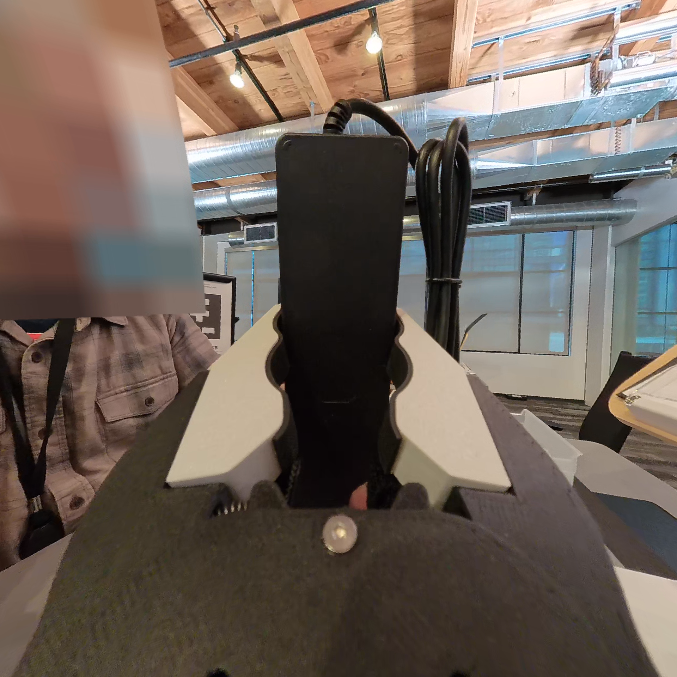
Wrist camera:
> Please report the distance between the lens and the plaid shirt at (x=91, y=403). A rough figure will do. Reply in plain English.
The plaid shirt at (x=91, y=403) sits about 371 mm away.
> Please report the distance between the lens and pixel (x=315, y=310). A rough figure will do. Reply in plain English.
Pixel (x=315, y=310) sits about 109 mm away.
> Please report the distance between the lens and pixel (x=60, y=529). A rough figure will do. Reply in plain English.
Pixel (x=60, y=529) sits about 315 mm away.
